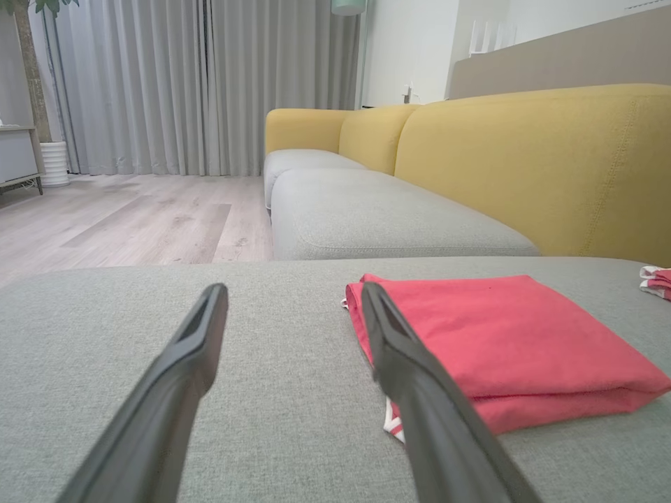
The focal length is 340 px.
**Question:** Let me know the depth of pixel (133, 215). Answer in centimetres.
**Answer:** 195.4 cm.

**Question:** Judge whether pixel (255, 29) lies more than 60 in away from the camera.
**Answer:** Yep.

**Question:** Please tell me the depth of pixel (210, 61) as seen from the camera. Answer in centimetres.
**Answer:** 318.6 cm.

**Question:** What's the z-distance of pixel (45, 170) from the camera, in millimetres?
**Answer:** 2452 mm.

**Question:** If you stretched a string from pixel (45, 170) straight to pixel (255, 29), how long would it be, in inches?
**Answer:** 88.2 in.

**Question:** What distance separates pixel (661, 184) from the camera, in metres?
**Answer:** 0.722 m.

